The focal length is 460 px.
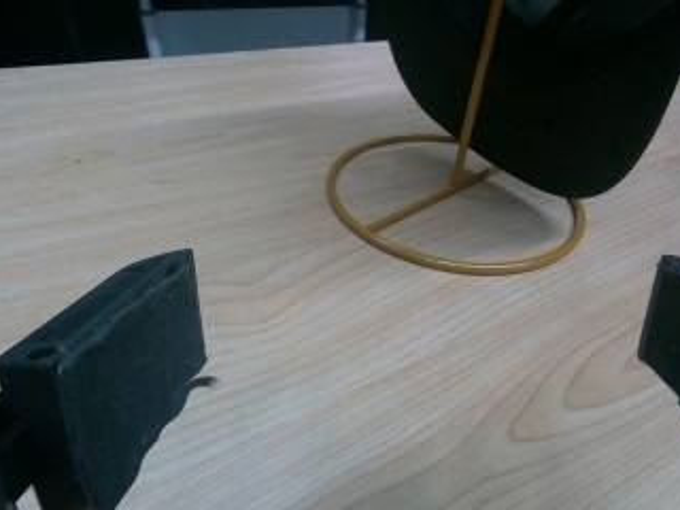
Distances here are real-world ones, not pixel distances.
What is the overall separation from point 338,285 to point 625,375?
0.129 metres

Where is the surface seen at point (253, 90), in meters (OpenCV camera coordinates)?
(-0.076, -0.147, 0.418)

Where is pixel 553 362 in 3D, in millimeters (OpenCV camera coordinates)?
(89, 45, 184)

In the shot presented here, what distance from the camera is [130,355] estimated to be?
0.069m

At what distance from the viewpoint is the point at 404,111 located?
1.301ft

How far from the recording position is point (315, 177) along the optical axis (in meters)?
0.300

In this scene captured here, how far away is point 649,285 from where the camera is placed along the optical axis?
0.224 meters

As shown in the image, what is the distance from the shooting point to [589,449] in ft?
0.507

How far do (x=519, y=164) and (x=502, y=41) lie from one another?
0.220ft

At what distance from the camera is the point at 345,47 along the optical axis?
0.541 m

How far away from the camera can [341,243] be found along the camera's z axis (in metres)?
0.245

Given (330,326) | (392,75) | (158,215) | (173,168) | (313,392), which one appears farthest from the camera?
(392,75)

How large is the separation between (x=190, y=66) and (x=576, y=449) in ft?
1.499

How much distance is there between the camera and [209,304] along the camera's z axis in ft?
0.683

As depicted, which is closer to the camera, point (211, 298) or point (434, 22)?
point (211, 298)

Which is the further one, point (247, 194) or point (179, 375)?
point (247, 194)

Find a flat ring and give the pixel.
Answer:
(428,249)
